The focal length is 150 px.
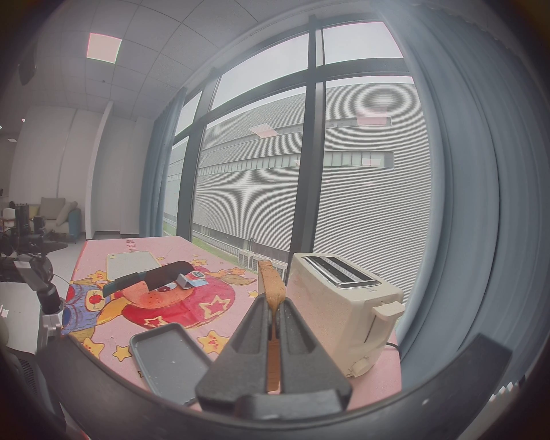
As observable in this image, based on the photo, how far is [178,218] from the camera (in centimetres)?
155.2

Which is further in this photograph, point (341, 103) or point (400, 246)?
point (341, 103)

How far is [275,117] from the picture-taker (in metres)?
1.019

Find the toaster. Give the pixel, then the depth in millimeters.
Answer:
(343, 304), 159 millimeters

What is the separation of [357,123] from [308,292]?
0.906m

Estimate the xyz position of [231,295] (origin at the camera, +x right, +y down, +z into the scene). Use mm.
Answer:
(-122, 219, 393)

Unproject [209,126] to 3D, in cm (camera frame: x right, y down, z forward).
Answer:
(-78.7, -113.4, 154.6)

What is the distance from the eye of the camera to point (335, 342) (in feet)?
0.491

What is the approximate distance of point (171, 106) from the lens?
1826mm

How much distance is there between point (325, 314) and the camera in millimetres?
180

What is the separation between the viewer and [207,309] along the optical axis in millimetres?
313

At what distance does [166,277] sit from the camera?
35.8cm

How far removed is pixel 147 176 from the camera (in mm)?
2170

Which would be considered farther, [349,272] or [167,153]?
[167,153]

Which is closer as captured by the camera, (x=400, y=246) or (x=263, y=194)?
(x=400, y=246)

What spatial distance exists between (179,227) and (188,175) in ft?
2.042

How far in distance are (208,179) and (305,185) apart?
1.187m

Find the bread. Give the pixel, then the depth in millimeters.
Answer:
(271, 286), 92 millimeters

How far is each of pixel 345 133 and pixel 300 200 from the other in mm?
476
